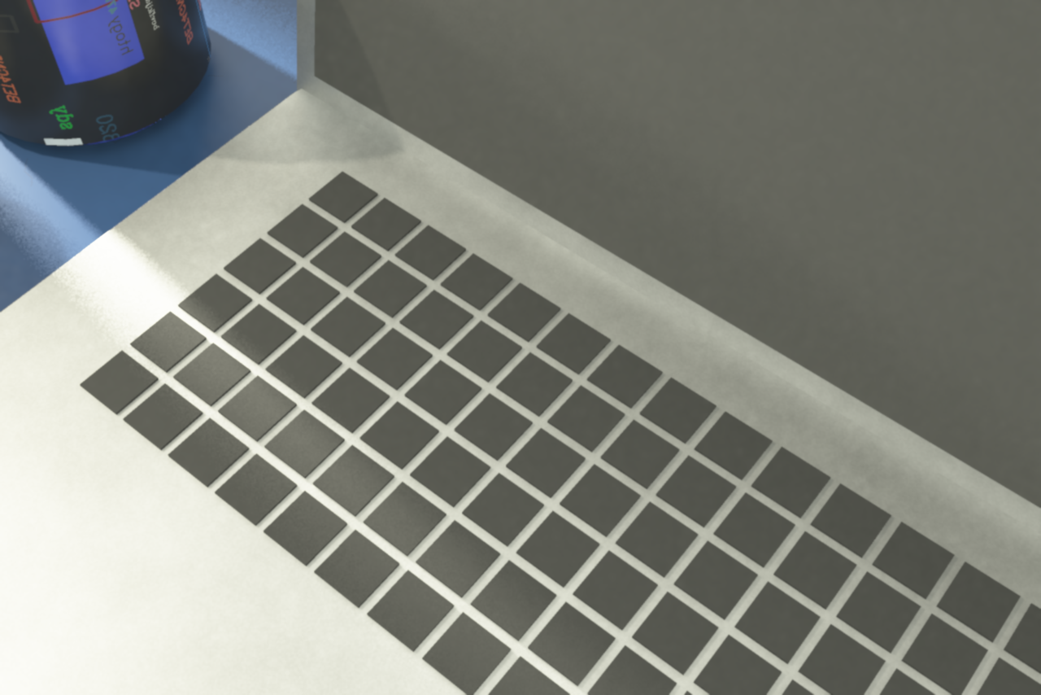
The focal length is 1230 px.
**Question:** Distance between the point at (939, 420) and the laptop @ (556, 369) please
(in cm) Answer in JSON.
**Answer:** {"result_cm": 10.9}

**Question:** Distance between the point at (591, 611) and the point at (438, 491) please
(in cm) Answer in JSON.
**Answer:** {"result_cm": 5.4}

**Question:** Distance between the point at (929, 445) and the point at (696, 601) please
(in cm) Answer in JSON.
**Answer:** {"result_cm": 8.1}

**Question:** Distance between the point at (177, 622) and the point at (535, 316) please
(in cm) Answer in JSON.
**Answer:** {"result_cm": 13.6}

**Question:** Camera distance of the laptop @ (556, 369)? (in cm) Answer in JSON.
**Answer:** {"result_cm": 36.4}

